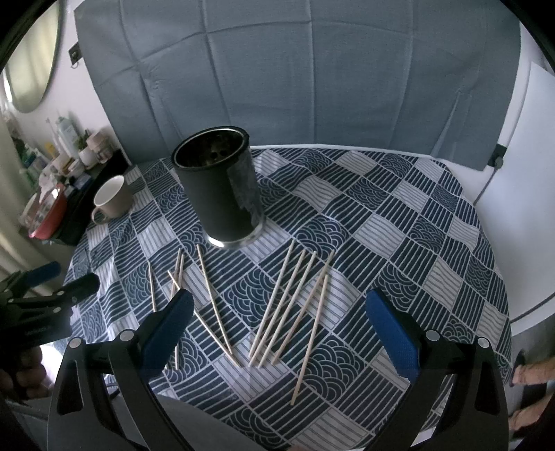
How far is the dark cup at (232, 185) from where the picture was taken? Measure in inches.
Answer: 10.3 in
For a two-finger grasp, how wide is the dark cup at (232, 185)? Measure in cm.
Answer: 9.9 cm
